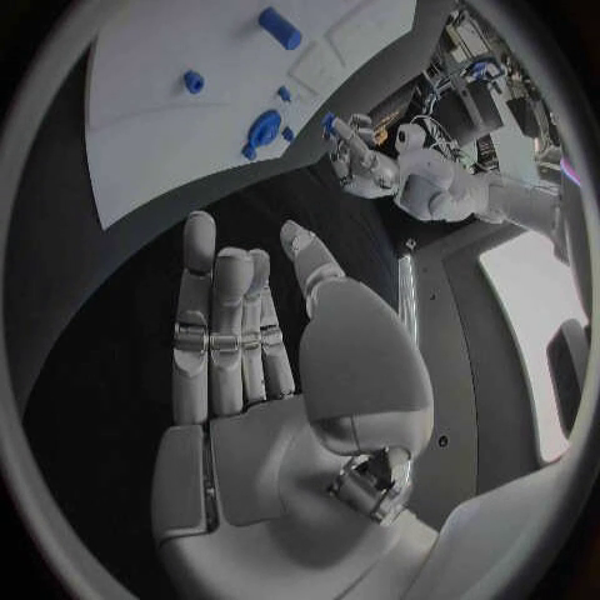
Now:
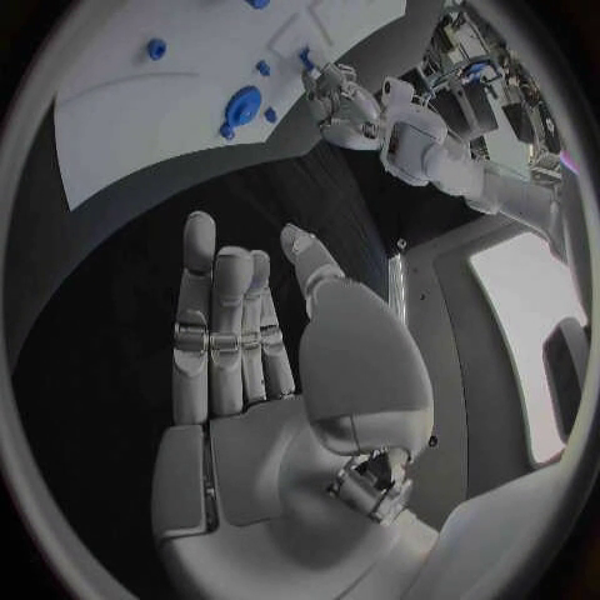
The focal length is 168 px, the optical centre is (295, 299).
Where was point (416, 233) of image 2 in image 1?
[426, 232]
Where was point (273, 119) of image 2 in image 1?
[289, 137]
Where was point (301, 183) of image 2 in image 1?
[311, 188]
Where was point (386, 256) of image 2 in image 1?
[396, 256]
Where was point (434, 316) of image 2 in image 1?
[444, 316]
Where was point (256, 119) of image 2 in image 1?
[275, 139]
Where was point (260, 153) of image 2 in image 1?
[276, 167]
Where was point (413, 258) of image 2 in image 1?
[422, 257]
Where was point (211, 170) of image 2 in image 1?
[232, 186]
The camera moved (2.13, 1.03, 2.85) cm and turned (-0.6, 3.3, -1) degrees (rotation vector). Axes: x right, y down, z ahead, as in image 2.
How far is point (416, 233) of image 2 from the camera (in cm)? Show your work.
Match in image 1: (426, 232)
Lens distortion: too large to triangulate
Estimated depth ≈ 227.1 cm
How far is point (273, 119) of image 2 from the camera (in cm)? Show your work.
Match in image 1: (289, 137)
Lens distortion: too large to triangulate
Estimated depth ≈ 24.1 cm
